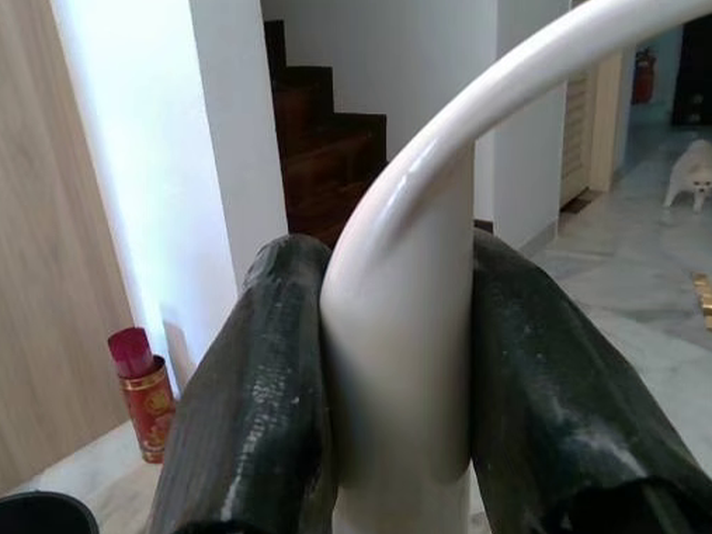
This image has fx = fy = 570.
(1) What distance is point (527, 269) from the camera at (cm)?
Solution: 7.6 centimetres
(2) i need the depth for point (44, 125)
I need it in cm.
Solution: 111.1 centimetres
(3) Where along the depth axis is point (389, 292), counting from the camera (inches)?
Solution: 2.6 inches
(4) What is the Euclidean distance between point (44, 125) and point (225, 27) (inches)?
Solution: 19.3 inches
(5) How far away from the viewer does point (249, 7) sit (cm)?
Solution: 91.2 centimetres
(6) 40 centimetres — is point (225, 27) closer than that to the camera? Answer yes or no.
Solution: no
